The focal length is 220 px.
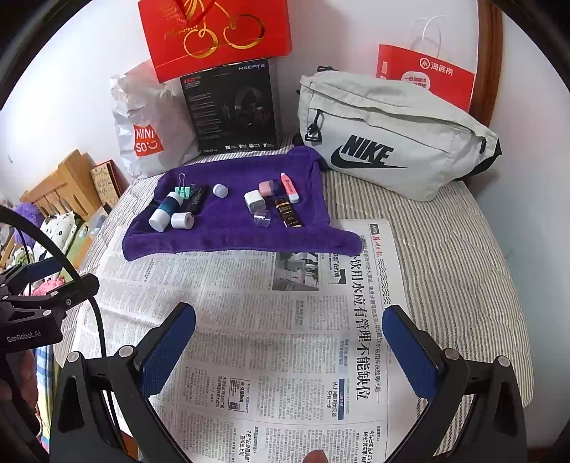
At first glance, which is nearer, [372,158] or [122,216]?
[372,158]

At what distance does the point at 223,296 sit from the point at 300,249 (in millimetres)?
124

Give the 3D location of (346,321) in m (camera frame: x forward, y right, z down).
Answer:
(0.241, 0.067, 0.094)

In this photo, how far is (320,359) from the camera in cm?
21.6

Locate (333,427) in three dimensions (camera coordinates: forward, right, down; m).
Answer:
(0.166, 0.047, 0.195)

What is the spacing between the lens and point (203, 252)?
1.073ft

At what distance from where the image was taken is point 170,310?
26.3 cm

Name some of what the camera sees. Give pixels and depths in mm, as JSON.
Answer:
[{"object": "striped bed", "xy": [463, 256], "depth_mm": 281}]

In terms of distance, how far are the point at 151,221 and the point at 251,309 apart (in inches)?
9.68

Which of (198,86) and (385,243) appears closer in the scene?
(385,243)

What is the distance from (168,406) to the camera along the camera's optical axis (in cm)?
17.8

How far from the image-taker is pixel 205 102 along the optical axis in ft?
1.330

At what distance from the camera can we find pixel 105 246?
35.7 centimetres

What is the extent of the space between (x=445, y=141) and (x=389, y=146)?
103mm

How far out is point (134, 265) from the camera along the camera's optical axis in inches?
12.58

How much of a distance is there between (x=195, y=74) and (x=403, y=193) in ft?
1.652

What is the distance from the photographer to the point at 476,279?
0.253 meters

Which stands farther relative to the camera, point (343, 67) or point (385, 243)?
point (343, 67)
